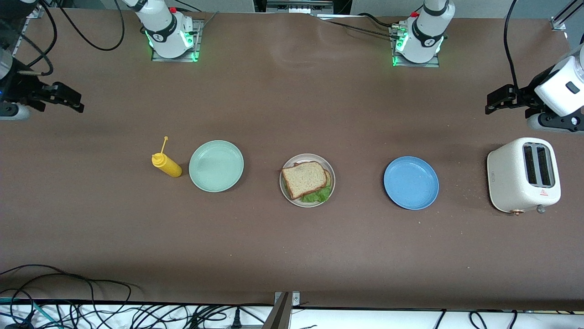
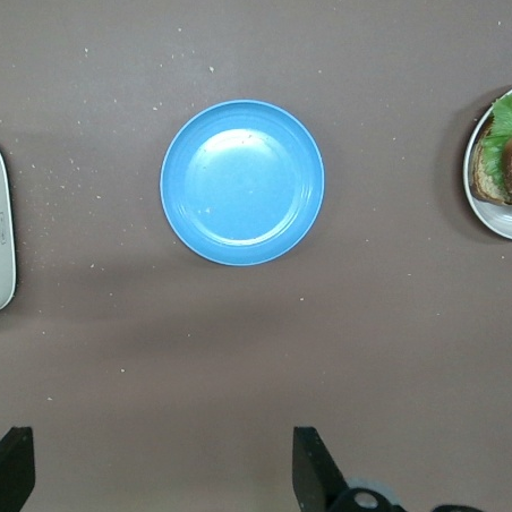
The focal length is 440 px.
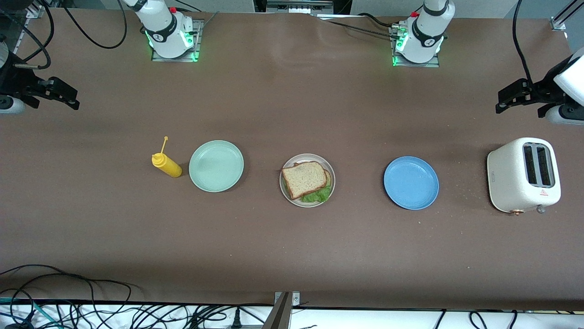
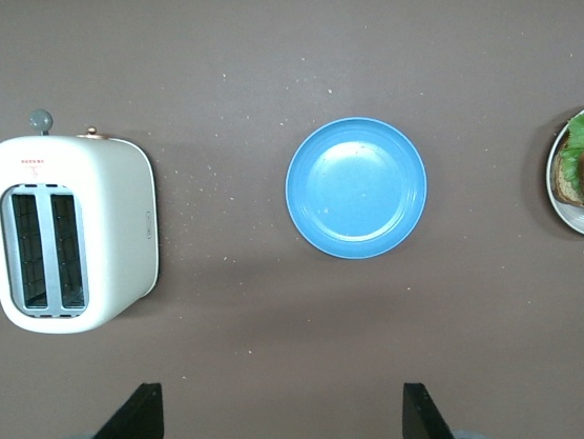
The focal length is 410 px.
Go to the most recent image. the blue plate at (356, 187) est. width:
0.20 metres
